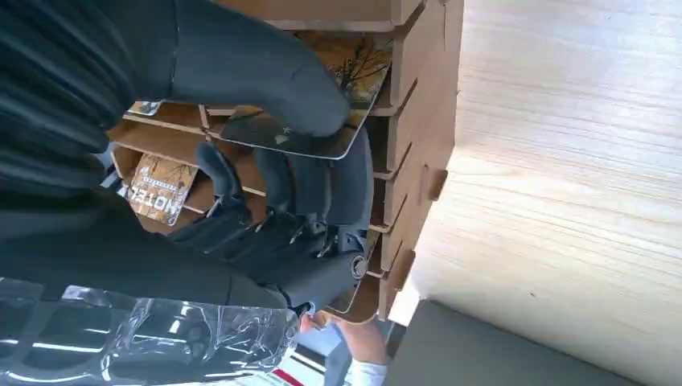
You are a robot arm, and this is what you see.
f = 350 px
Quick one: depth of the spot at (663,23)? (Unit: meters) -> 0.13m.
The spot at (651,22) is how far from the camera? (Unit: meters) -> About 0.13m from the camera.
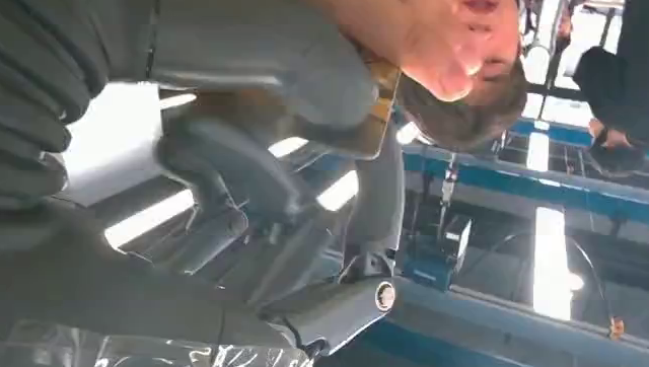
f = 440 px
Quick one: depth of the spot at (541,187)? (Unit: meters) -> 2.55m.
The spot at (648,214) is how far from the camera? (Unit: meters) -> About 2.25m from the camera.
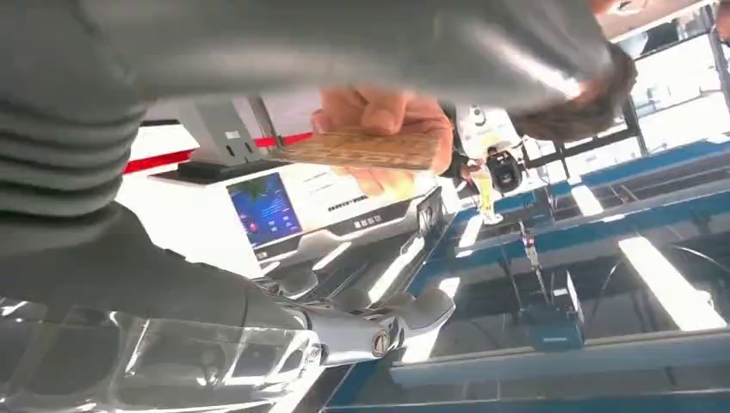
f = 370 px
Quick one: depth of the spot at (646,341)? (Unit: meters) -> 1.46m.
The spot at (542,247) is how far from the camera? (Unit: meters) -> About 2.70m from the camera.
